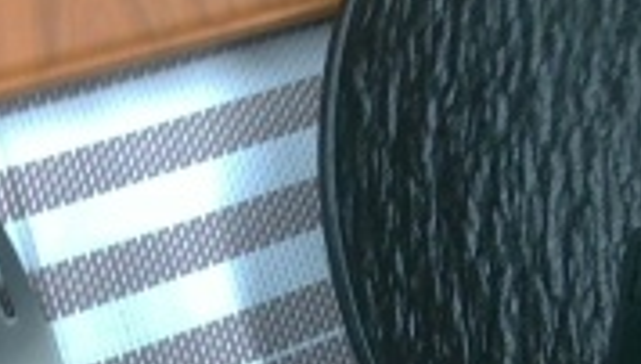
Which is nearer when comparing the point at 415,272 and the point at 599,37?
the point at 415,272

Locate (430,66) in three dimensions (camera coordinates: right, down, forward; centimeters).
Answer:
(2.3, -2.4, 17.3)

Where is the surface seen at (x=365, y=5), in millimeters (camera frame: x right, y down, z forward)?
(8, -35, 162)

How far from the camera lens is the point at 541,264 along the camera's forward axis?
0.182m

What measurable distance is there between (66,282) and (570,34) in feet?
0.423

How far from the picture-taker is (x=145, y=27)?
0.174 meters

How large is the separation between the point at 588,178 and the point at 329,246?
7.3 cm

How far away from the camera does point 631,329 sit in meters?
0.096

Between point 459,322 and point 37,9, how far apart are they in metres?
0.113

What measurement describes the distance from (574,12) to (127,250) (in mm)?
118

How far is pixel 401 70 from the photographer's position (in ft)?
0.550

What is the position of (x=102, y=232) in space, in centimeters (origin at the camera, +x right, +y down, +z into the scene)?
(-4.7, 1.1, 16.5)

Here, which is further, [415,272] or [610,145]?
[610,145]

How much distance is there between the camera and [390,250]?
0.160 meters

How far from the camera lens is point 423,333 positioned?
160 mm

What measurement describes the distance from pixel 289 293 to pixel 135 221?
0.125 feet

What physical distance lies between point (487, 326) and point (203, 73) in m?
0.084

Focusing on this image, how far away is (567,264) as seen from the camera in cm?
18.4

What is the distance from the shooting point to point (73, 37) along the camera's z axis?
0.553 ft

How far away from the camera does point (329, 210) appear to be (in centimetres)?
15.2
